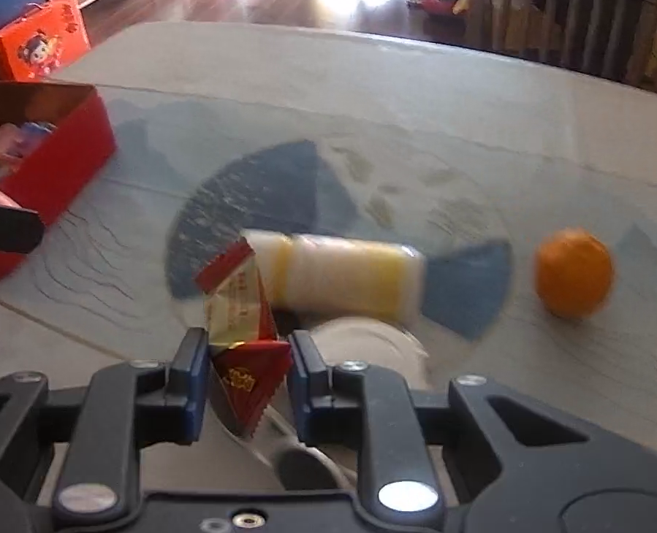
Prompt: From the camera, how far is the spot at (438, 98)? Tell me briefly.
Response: Approximately 50.6 cm.

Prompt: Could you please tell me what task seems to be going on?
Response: A gripper seems to be picking up or moving a small wrapped item at a table.

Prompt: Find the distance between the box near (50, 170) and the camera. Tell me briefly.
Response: The depth is 37.5 cm.

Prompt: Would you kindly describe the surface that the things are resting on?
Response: They are on a pale table decorated with a blue and grey landscape-like pattern.

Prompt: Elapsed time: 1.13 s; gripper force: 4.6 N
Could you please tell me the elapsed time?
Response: 1.13 s

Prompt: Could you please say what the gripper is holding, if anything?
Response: It is holding a small red and gold wrapped item between its jaws.

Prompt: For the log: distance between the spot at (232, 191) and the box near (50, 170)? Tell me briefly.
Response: Looks like 14.4 cm.

